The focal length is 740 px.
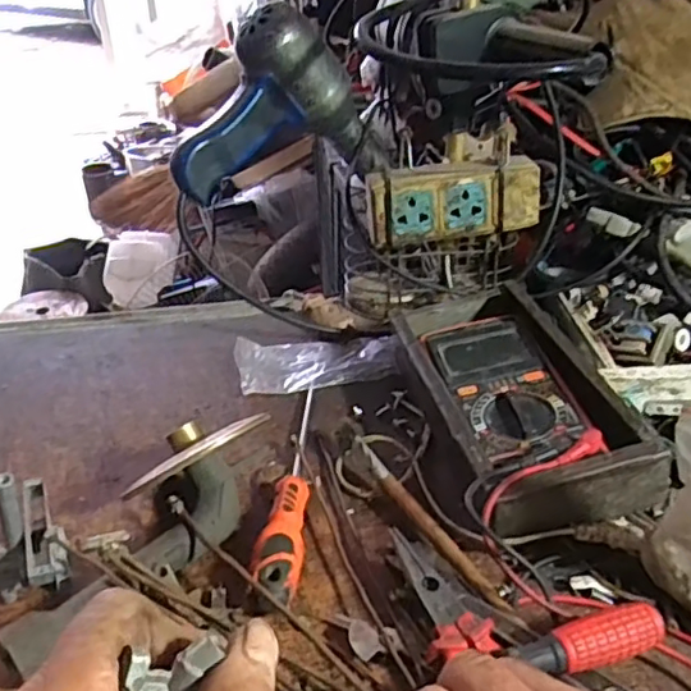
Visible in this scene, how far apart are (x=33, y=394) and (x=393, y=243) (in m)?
0.30

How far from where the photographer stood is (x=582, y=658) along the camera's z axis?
1.111 ft

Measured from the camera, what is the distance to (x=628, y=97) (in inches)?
25.03

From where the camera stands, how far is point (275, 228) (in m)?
2.05

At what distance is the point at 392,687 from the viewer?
0.36m

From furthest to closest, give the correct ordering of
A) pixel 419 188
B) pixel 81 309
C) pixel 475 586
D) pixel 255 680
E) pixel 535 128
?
pixel 81 309
pixel 535 128
pixel 419 188
pixel 475 586
pixel 255 680

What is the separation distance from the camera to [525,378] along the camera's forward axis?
1.641 ft

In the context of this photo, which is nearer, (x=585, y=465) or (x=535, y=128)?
(x=585, y=465)

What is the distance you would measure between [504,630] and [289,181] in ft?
5.75

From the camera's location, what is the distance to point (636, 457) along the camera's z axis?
0.41 m

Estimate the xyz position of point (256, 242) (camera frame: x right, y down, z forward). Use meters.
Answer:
(-0.266, -0.308, 2.200)

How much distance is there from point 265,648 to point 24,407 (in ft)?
1.27

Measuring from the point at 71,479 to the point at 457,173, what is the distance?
0.35 m

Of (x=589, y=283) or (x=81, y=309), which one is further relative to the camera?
(x=81, y=309)

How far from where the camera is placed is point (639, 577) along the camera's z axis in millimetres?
408

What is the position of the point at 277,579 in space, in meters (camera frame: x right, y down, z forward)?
(-0.036, 0.123, 0.389)

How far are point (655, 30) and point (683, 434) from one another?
504mm

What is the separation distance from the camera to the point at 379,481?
1.528 feet

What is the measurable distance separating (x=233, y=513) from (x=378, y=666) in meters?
0.12

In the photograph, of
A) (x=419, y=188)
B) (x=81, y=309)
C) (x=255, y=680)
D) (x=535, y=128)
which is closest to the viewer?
(x=255, y=680)

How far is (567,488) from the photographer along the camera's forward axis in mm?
408

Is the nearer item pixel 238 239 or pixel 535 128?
pixel 535 128

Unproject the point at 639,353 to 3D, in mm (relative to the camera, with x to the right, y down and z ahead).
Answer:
(216, 6, 540)
